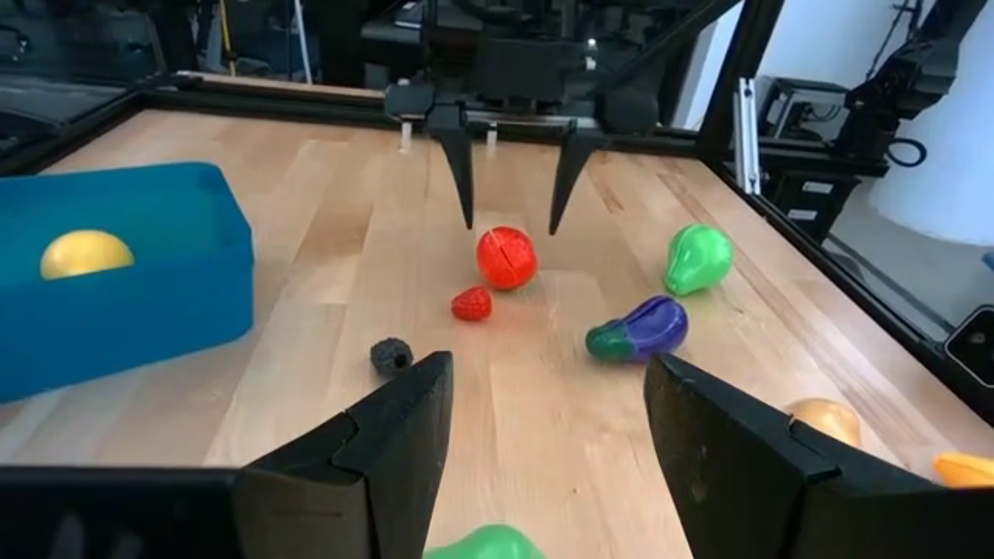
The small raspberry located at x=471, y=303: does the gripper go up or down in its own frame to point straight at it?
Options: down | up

down

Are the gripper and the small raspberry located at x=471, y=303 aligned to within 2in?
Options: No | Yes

No

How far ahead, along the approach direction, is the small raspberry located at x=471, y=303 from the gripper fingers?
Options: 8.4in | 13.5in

8.4in

